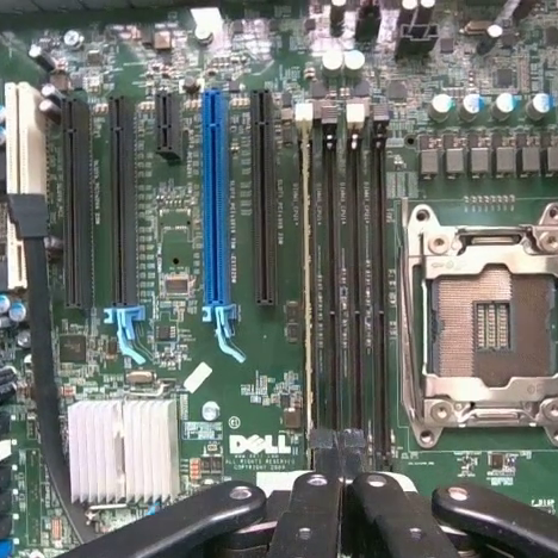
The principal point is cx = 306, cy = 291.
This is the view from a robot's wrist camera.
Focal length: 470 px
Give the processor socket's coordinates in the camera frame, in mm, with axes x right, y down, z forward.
(78, 5, 197)
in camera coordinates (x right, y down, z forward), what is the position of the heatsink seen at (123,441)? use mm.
(-77, 63, 197)
